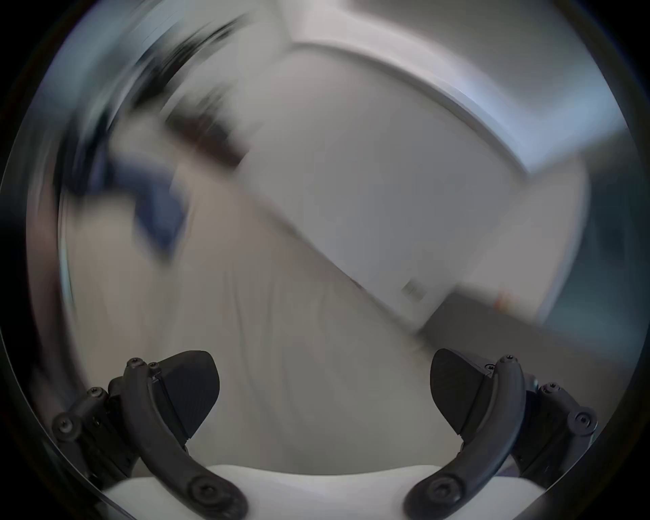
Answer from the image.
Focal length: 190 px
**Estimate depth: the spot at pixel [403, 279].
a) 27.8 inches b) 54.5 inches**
b

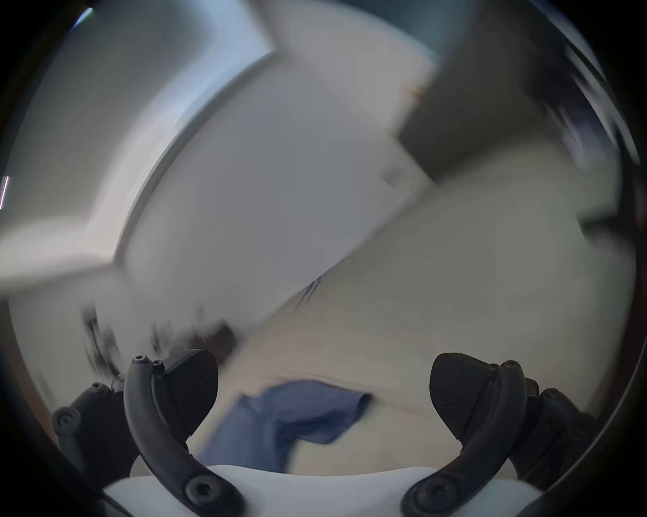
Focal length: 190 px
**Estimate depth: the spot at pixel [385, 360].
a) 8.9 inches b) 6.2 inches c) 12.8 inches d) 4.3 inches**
c

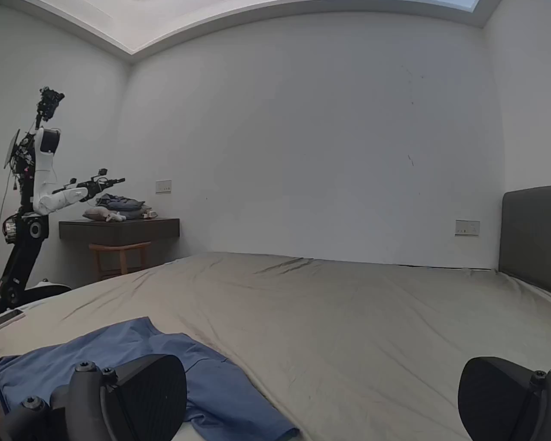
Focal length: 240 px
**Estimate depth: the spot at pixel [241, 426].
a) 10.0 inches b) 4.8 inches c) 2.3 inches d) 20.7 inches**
a

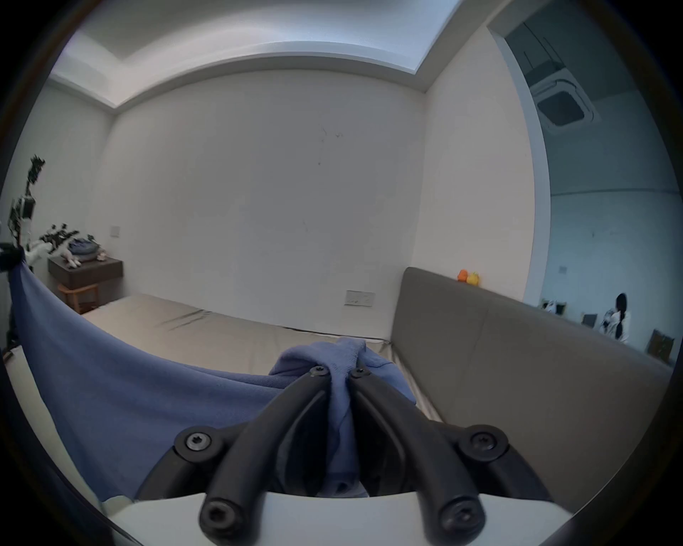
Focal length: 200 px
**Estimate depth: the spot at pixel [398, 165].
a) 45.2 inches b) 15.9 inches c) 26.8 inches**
a

